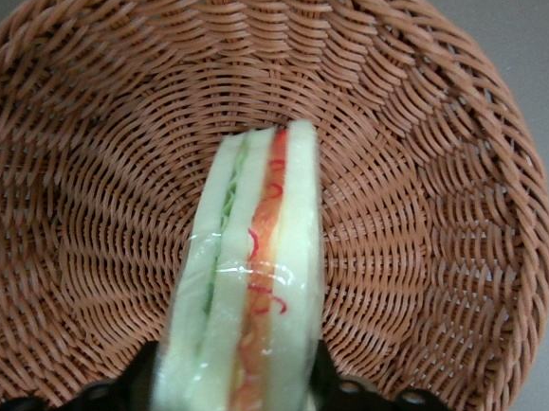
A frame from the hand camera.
How far away from the viewer does the sandwich at (248,304) sit? Approx. 5.2in
Which has the larger distance to the camera, pixel (438,169) or pixel (159,311)? Pixel (159,311)
Distance of pixel (424,253) relative to pixel (430,236)? Approx. 0.4in
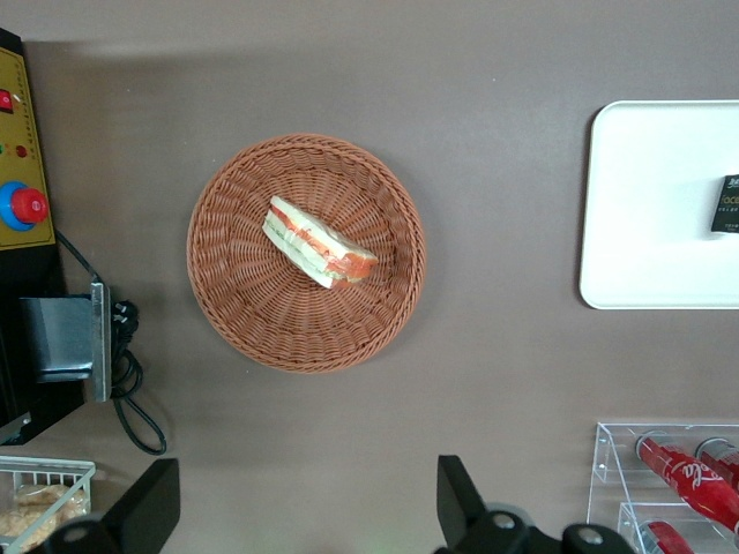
How far away from the viewer does pixel (200,247) sit? Approx. 21.6in
Which has the larger distance to the camera, the sandwich at (320,242) or pixel (382,224)? Pixel (382,224)
Distance of the sandwich at (320,242) relative to the basket at (231,290)? Approx. 6.6in
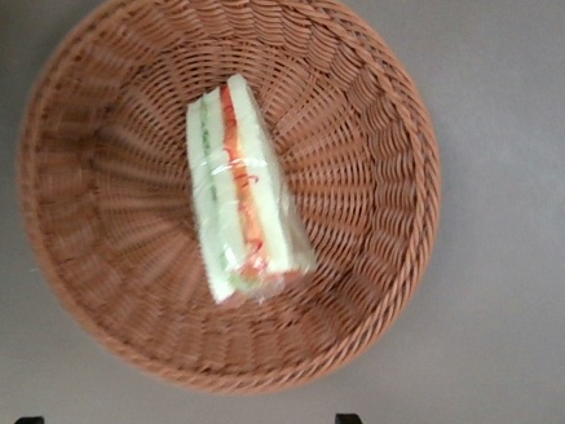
How far away from the viewer does pixel (252,277) sit? Approx. 10.4in
Which has the larger distance to the camera, the sandwich at (242,198) or pixel (400,287)? Pixel (400,287)
Distance of pixel (288,376) relative to the sandwich at (242,198)? Approx. 6.0in
